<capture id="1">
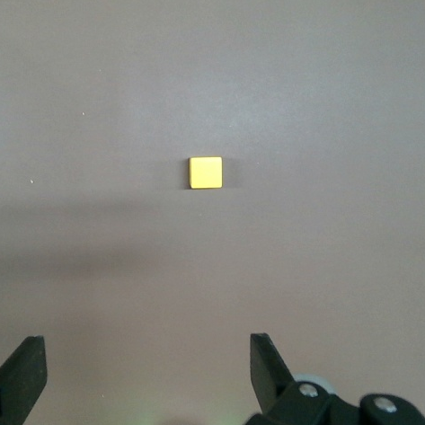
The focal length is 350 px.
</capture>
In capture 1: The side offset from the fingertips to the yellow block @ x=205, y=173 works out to 72 mm right.
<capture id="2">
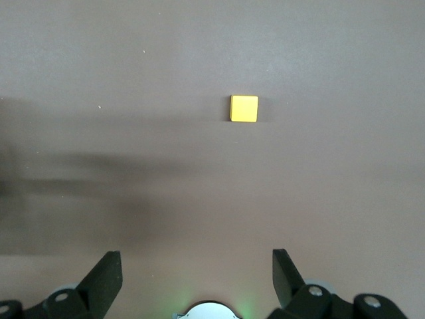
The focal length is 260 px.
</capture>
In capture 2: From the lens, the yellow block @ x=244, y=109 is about 522 mm away.
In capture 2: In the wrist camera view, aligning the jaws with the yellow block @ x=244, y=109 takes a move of 75 mm right and 121 mm up.
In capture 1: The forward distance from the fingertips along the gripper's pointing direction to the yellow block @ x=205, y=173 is 435 mm.
